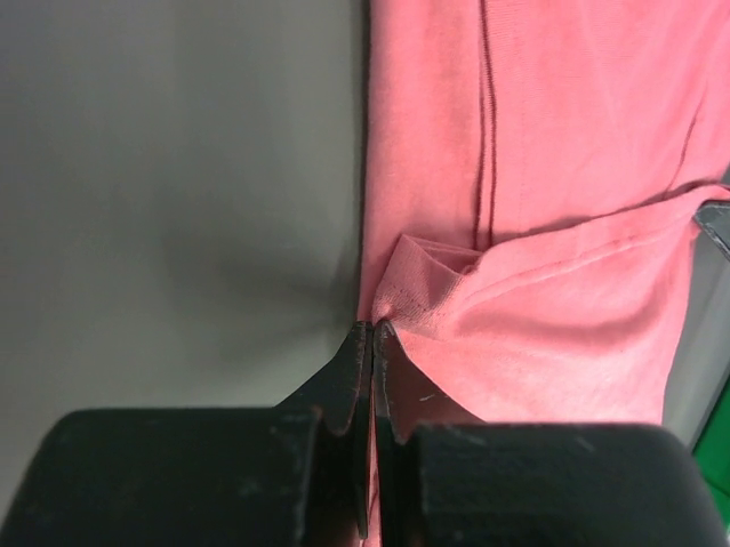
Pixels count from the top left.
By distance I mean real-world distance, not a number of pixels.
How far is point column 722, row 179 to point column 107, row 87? 343 mm.
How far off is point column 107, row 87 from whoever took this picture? 105 mm.
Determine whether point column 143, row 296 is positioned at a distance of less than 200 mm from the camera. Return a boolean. True
